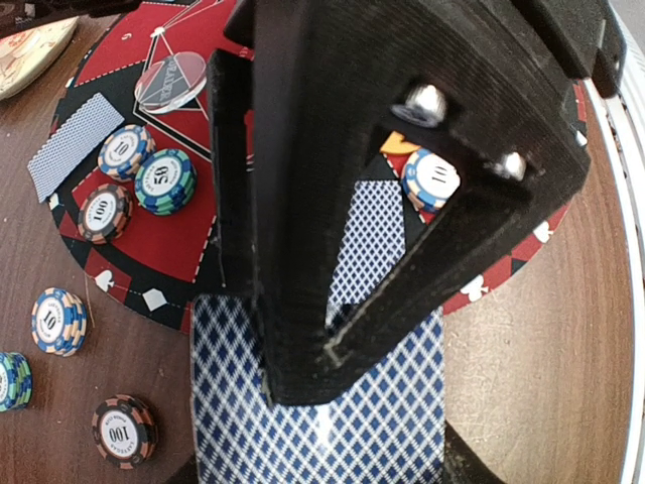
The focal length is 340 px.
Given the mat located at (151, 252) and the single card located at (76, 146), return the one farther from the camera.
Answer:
single card
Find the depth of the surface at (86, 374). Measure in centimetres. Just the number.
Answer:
16
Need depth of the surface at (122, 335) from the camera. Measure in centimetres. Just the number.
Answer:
17
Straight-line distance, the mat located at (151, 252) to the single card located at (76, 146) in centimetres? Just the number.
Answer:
14
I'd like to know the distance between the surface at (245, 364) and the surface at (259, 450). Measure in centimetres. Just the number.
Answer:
2
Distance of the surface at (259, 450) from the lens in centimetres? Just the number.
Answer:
6
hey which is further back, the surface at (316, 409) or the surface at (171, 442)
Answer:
surface at (171, 442)
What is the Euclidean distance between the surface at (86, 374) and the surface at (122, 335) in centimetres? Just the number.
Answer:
4
